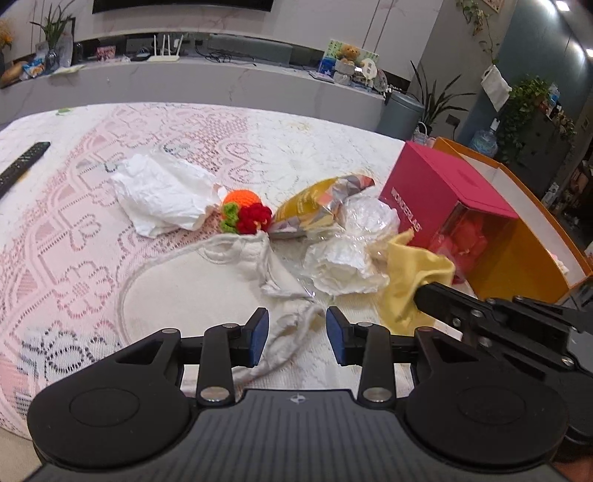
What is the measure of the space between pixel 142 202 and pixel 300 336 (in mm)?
181

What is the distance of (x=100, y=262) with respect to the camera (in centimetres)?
19.9

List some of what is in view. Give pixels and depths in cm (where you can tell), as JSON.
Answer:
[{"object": "lace tablecloth", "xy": [93, 237]}, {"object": "pink box", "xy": [441, 193], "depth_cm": 22.5}]

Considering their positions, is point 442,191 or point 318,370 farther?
point 442,191

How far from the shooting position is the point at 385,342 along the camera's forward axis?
0.286 feet

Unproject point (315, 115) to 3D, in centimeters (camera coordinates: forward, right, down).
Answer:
(163.8, 11.0, -86.7)

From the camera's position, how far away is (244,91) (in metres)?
1.441

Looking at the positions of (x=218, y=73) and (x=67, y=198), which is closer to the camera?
(x=67, y=198)

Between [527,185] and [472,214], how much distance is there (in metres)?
3.220

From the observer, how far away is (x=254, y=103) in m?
1.514

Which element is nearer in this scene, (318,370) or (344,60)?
(318,370)

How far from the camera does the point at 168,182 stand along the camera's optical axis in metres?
0.233

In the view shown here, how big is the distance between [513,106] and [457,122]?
0.641 m

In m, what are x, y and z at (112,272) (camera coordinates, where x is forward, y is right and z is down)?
(0.198, -0.160, 0.019)

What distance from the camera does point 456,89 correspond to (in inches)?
69.40

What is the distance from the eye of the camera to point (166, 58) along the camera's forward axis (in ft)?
3.973

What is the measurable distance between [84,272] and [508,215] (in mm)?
412

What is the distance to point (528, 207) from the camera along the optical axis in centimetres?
37.6
